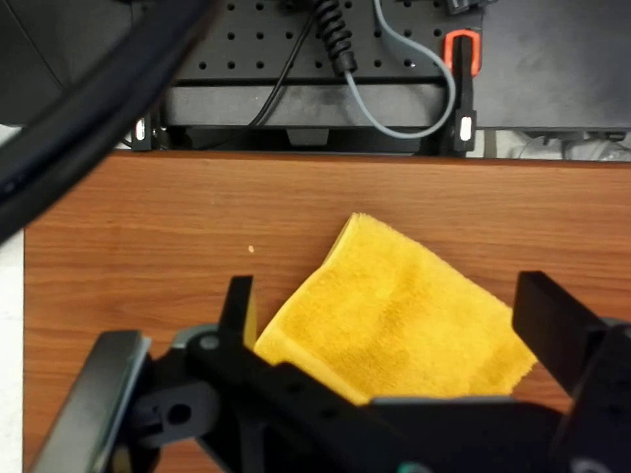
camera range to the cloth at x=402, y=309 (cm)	38.6
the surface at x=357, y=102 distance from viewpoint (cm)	39.9
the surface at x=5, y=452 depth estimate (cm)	114.9
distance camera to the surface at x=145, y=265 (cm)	39.7
